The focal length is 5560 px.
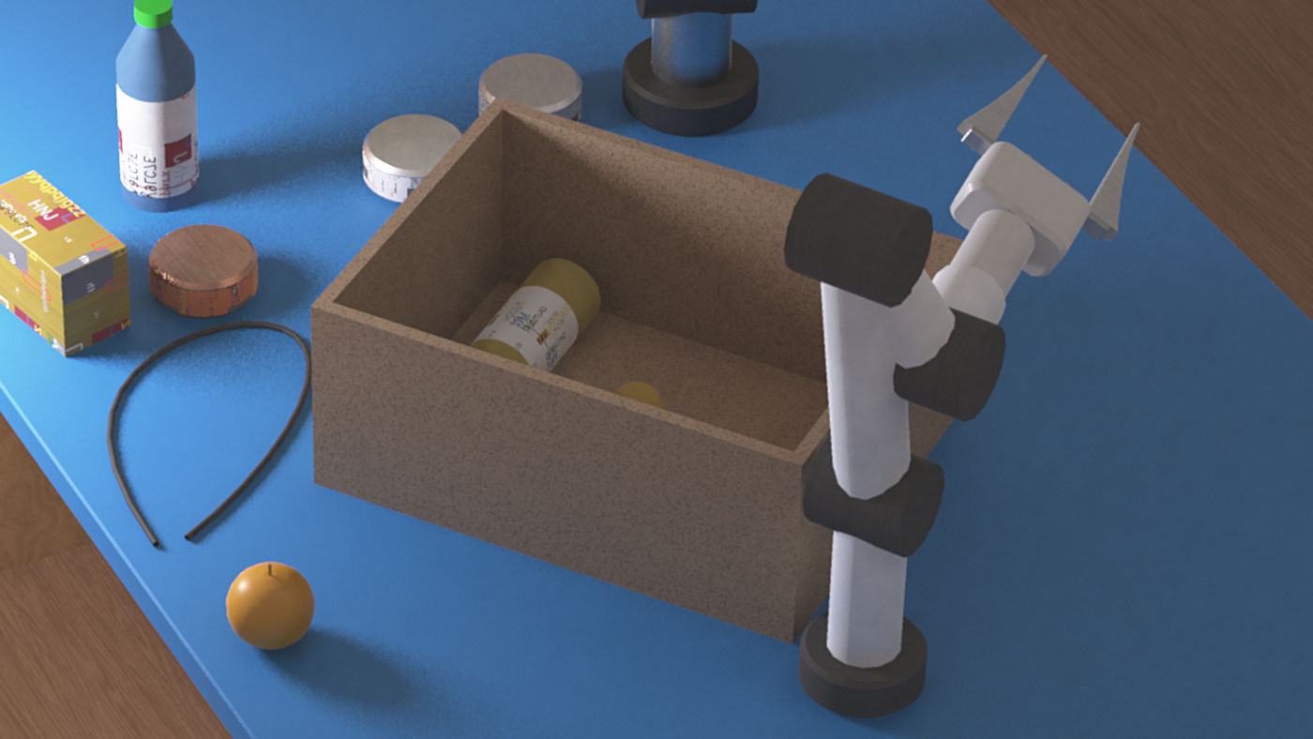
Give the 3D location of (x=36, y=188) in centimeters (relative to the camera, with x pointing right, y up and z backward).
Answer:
(-48.7, 14.2, -436.9)

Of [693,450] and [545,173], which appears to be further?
[545,173]

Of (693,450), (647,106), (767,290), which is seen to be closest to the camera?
(693,450)

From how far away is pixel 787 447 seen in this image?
426.1cm

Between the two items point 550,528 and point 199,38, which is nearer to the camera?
point 550,528

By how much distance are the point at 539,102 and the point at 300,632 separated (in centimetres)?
67.1

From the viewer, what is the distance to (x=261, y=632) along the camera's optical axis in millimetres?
4035

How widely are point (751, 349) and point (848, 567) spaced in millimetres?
411

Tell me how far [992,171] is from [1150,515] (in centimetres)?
39.4

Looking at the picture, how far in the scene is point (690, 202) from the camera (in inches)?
168.55

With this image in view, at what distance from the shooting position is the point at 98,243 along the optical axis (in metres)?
4.314

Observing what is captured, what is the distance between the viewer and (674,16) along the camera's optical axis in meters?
4.531

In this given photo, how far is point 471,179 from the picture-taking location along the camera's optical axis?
429.7 cm

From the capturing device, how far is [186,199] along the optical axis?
176.53 inches

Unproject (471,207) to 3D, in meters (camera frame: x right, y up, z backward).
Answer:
(-0.144, 0.125, -4.314)

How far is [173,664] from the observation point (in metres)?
5.133

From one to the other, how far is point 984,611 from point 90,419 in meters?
0.708
